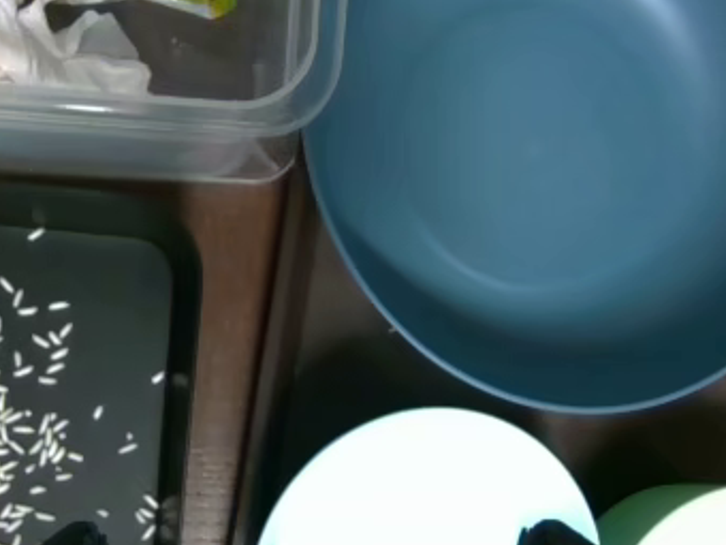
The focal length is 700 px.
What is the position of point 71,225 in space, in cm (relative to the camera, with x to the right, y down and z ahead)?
(-10.5, -1.7, 24.4)

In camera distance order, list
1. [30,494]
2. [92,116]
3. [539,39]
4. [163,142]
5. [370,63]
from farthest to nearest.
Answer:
1. [539,39]
2. [370,63]
3. [30,494]
4. [163,142]
5. [92,116]

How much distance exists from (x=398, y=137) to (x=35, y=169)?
0.442ft

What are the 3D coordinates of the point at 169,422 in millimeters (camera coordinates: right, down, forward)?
(-72, 55, 250)

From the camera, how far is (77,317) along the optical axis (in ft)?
0.800

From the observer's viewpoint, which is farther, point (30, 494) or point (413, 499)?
point (413, 499)

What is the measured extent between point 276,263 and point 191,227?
0.035 m

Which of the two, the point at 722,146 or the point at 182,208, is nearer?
the point at 182,208

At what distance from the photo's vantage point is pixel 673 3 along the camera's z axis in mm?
290

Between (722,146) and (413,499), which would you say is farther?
(722,146)

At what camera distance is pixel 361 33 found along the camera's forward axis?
25.8 cm

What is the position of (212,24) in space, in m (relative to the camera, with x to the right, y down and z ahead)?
(-0.056, -0.090, 0.255)

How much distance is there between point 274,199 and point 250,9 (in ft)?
0.226

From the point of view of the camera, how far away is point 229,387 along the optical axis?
258mm

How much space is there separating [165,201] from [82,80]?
5.1cm

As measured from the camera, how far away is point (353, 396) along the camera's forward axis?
0.876 feet

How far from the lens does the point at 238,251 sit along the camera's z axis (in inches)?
10.29

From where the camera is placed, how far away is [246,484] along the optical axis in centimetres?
25.5

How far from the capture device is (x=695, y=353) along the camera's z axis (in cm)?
25.8

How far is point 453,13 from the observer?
0.285 metres

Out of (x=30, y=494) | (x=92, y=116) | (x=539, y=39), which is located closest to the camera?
(x=92, y=116)

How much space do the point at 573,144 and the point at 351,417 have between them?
144 millimetres

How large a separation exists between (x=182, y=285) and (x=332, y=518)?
0.343 feet
